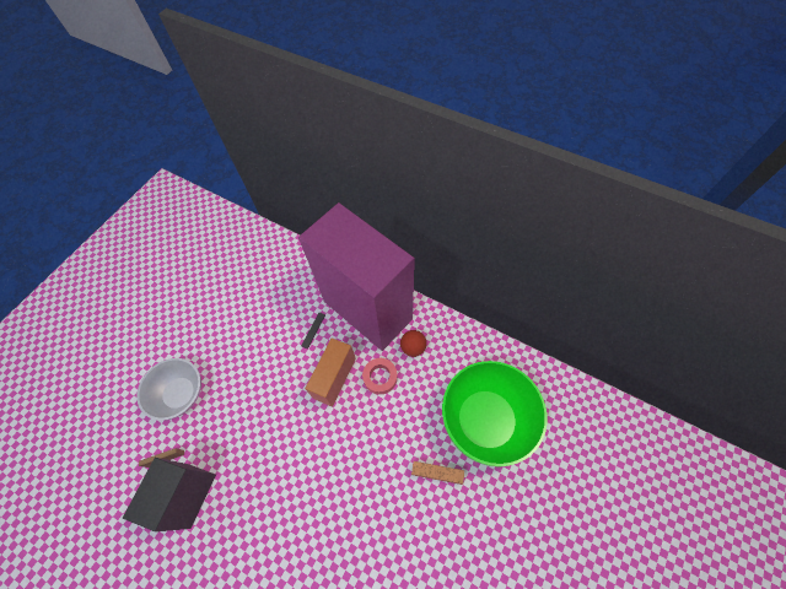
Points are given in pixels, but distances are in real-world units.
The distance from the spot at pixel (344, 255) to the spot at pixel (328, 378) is 186 mm.
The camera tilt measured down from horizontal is 63 deg.
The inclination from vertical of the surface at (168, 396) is 88 deg.
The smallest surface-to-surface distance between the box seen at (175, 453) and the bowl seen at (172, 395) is 43 mm.
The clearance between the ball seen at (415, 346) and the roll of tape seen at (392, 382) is 25 mm.
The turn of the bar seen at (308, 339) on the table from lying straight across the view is 68 deg.
